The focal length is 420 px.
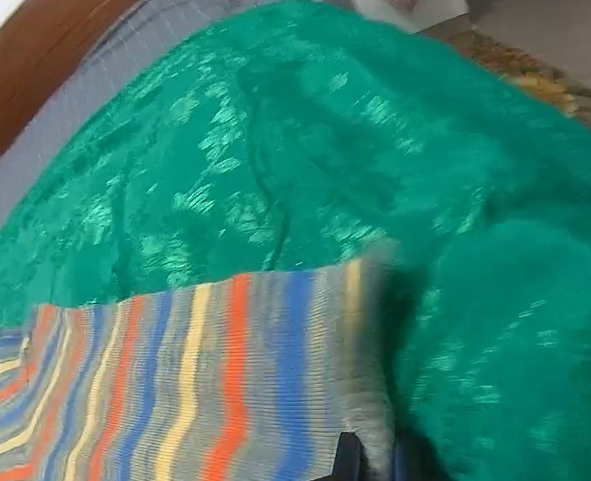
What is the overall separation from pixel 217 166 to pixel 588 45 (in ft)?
4.782

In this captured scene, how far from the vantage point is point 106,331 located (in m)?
0.246

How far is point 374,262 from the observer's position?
0.510 ft

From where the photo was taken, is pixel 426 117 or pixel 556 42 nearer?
pixel 426 117

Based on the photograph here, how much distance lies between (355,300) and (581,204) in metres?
0.098

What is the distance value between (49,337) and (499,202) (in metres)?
0.344

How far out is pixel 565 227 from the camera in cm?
12.8

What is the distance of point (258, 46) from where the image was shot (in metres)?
0.492

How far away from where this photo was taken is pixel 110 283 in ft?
0.961

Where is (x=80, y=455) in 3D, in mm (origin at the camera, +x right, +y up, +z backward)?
(-135, -114, -199)

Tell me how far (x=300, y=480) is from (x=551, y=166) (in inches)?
6.50

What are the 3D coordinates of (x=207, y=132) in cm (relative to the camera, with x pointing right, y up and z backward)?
(-7.4, 9.0, -33.3)

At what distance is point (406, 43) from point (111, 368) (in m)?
0.348

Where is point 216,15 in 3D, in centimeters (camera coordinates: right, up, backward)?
(-24.5, 63.6, -103.3)

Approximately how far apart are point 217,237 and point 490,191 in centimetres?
14.4

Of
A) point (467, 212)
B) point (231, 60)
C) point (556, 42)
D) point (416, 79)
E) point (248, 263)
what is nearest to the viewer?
point (467, 212)

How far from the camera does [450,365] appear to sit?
0.388 ft

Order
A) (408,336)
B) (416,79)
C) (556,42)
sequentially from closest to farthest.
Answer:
(408,336)
(416,79)
(556,42)

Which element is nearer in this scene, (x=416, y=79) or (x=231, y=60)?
(x=416, y=79)

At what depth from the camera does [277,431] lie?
13.7 cm

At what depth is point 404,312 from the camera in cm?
13.9

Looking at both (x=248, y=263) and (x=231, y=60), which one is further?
(x=231, y=60)

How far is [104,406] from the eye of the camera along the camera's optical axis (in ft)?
0.682
